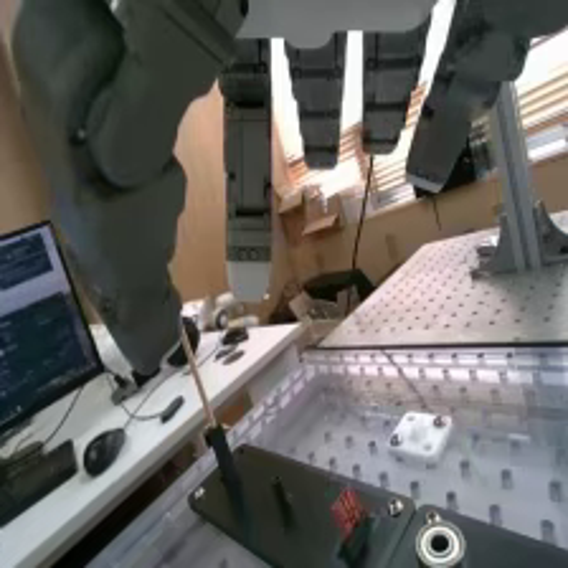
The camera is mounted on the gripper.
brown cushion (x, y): not in view
relative depth the point at column 384, row 495 wrt the point at column 495, row 538 (m): 0.053
black plate pixel: column 303, row 480
